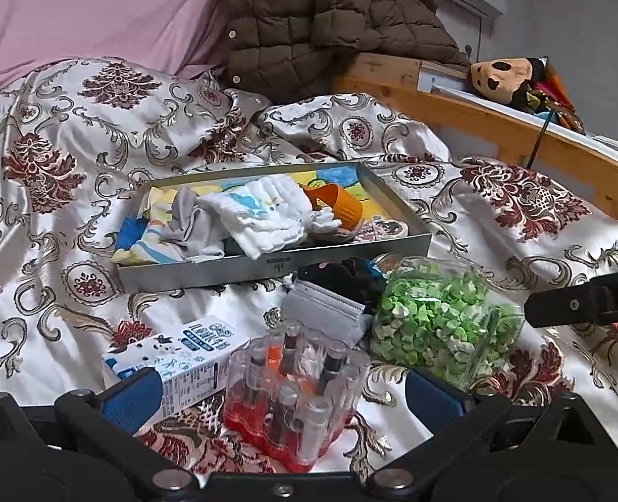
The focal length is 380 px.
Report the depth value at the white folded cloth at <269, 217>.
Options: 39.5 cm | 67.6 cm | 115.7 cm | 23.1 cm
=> 39.5 cm
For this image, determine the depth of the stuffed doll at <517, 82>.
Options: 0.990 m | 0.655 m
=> 0.655 m
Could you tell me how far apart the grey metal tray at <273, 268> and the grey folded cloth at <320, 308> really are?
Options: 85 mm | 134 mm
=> 85 mm
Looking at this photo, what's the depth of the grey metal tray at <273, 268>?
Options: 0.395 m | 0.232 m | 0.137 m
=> 0.395 m
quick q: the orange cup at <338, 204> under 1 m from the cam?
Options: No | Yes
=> Yes
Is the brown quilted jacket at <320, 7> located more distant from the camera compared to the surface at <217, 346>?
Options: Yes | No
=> Yes
